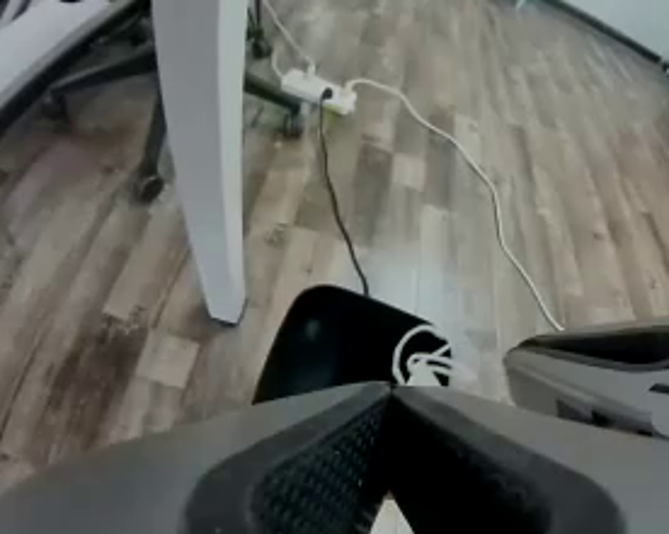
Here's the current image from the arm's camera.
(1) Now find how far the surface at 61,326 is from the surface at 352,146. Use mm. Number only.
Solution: 792
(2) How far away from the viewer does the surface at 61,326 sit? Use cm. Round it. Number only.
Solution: 63
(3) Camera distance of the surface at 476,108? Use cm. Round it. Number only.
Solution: 120
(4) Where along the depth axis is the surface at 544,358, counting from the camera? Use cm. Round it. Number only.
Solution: 16
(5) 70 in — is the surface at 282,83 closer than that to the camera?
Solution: yes
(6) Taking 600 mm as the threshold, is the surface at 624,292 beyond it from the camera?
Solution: yes
